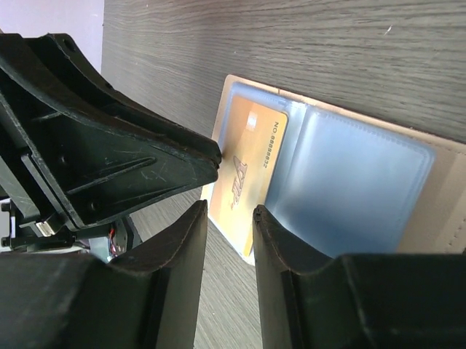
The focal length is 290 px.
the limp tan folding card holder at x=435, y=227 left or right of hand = right
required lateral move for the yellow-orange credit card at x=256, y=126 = right
